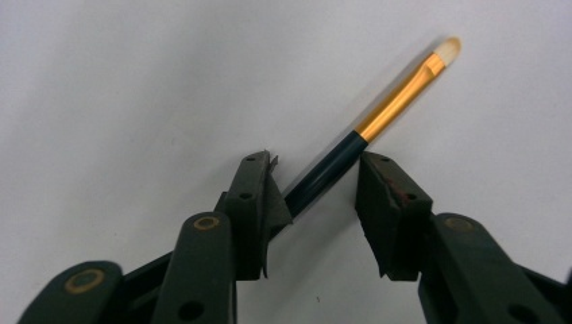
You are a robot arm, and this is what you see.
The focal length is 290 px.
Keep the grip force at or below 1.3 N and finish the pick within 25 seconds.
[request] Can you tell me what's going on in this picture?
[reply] Two dark gripper fingers reach in from the bottom of the view, on either side of a slim brush. The brush has a dark handle, a shiny gold-coloured section and a pale tip, and it lies diagonally on a plain, light surface.
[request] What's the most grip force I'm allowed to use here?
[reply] 1.3 N
[request] Out of the spot at pixel (x=143, y=285) and the brush at (x=377, y=124), which is closer in? Tell me briefly.
[reply] The spot at pixel (x=143, y=285), it seems.
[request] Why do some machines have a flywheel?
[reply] A flywheel stores rotational energy, which helps keep the machine's speed steady.
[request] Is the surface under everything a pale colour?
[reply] Yes, it is.
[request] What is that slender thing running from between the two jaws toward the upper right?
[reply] It's a small brush with a pale, rounded tip.
[request] Is the spot at pixel (x=317, y=259) in front of the spot at pixel (x=421, y=299), as seen from the camera? (yes/no)
[reply] No.
